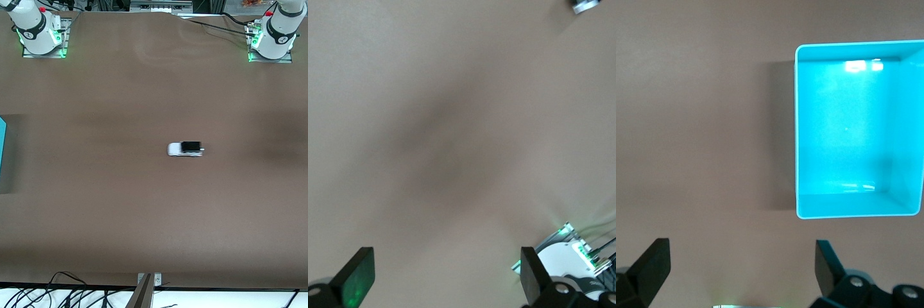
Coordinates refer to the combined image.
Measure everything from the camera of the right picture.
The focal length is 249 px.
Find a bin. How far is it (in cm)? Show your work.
Pixel: (856, 212)
Edge pixels: (866, 42), (867, 216)
Span in pixels = √((867 - 866)² + (216 - 42)²) = 174 px
Actual span ≈ 31.9 cm
Distance from the camera = focal length · actual span / span in pixels = 249 · 31.9 / 174 = 45.6 cm
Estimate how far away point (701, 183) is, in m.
0.580
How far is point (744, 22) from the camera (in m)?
0.502
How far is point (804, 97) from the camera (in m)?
0.534
